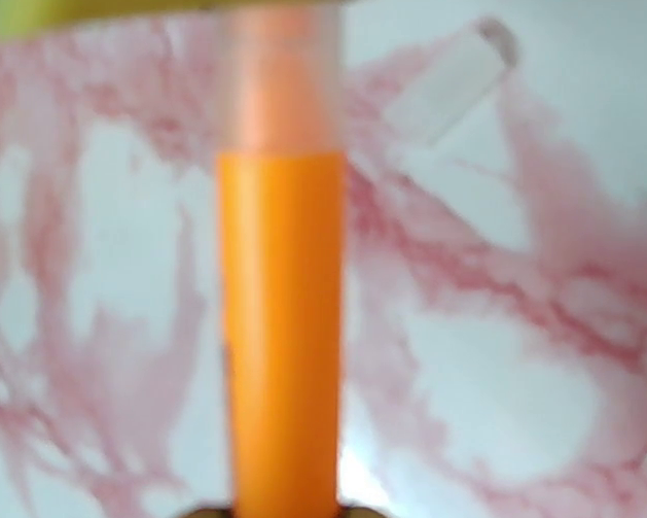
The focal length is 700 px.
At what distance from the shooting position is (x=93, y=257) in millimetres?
244

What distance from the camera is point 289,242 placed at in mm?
76

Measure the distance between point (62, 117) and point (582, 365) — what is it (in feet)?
0.70

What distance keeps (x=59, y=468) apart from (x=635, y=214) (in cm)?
22.0

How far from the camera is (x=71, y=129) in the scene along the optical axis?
10.09 inches

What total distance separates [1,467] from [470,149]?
0.23 m

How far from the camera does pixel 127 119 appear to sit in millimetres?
243

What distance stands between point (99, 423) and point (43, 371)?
0.04 metres

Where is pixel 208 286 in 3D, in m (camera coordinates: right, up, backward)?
(-0.037, -0.009, -0.220)

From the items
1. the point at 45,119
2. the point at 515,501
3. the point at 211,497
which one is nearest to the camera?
the point at 515,501

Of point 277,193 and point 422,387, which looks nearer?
point 277,193

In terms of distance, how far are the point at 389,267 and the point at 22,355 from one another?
0.16 metres

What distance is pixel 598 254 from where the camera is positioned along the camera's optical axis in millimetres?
168

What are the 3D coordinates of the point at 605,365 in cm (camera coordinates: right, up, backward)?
(7.3, -2.8, -16.5)

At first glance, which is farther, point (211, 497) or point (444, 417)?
point (211, 497)

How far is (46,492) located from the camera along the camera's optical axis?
0.25 metres

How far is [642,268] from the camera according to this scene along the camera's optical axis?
0.16 m

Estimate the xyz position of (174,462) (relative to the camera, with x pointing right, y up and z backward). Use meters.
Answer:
(-0.049, -0.069, -0.220)

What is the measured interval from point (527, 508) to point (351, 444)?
5.4 cm

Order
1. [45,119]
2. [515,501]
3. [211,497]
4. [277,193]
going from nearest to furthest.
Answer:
1. [277,193]
2. [515,501]
3. [211,497]
4. [45,119]

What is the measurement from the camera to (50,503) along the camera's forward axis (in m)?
0.24

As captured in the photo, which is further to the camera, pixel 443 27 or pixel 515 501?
pixel 443 27

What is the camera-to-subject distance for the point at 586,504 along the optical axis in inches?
6.40
